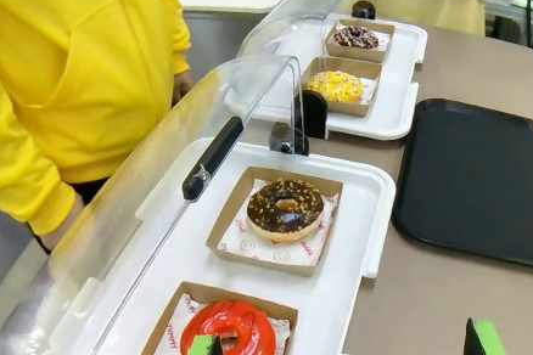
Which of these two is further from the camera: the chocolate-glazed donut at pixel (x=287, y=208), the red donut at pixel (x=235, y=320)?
That would be the chocolate-glazed donut.
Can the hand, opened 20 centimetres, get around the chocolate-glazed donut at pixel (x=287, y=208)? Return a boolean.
True
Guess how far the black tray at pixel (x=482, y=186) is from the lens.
Approximately 61.0 centimetres.
